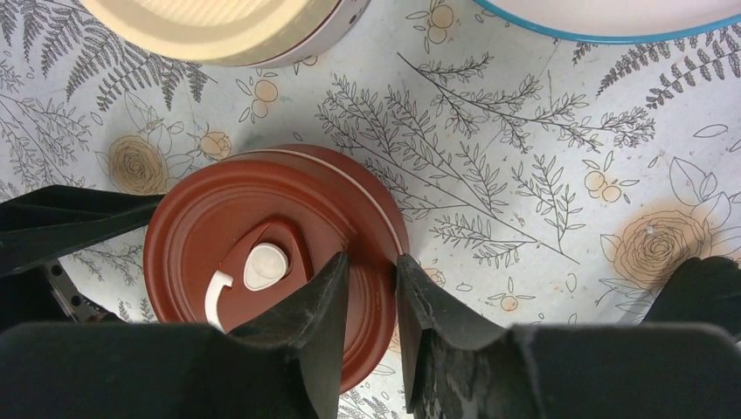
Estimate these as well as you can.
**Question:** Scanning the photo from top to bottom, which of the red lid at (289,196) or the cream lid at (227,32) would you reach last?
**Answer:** the red lid

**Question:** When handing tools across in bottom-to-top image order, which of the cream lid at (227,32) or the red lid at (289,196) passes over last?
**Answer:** the cream lid

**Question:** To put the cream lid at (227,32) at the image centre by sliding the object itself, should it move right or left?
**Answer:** right

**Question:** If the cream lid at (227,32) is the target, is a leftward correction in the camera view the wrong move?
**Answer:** no

